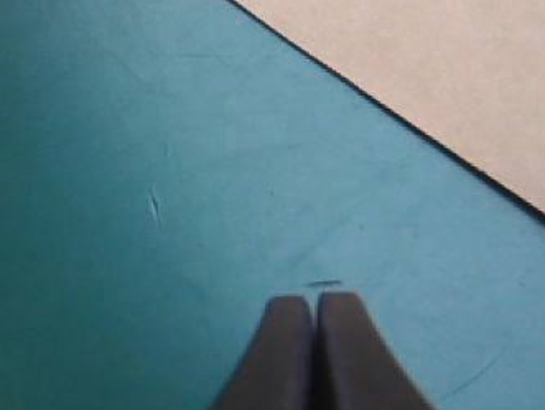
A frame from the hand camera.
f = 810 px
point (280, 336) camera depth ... 4.0 inches
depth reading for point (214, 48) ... 9.5 inches
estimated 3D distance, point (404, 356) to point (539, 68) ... 3.6 inches
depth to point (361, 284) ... 8.6 inches
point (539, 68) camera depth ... 9.1 inches
